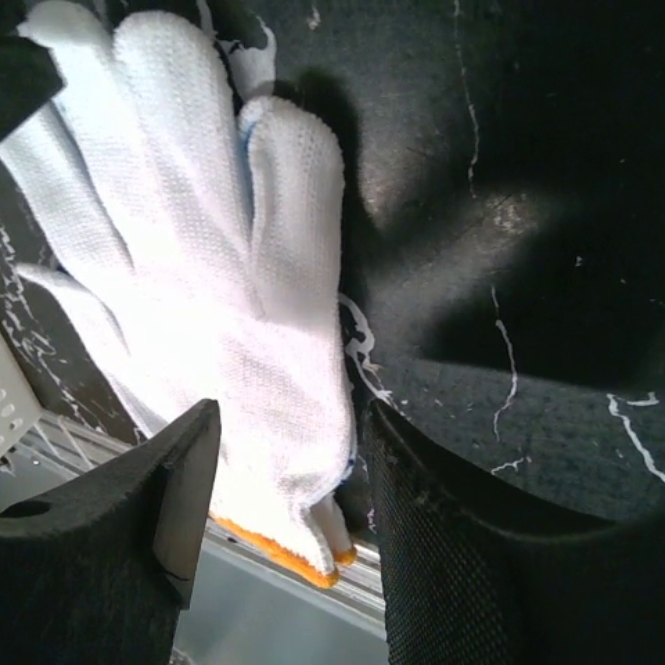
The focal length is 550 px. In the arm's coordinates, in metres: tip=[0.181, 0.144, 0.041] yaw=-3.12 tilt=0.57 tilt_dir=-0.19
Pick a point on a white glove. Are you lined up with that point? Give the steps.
White glove: pixel (191, 227)
Where the gripper would land: (328, 367)
Error right in the picture ≈ -0.043 m
Error up in the picture ≈ 0.035 m
Picture right, in the arm's axes = (cos(yaw), sin(yaw)) = (cos(-3.12), sin(-3.12)) = (-1.000, -0.022)
Picture up, in the arm's axes = (-sin(yaw), cos(yaw)) = (0.022, -1.000)
Move = error right · picture right + error up · picture up = -0.043 · (-1.000, -0.022) + 0.035 · (0.022, -1.000) = (0.044, -0.034) m
Goal = tip + move = (0.181, 0.144) + (0.044, -0.034) = (0.225, 0.110) m
Length of the move = √(0.044² + (-0.034)²) = 0.056 m
Lined up (within 0.02 m)? 0.056 ≥ 0.02, so no
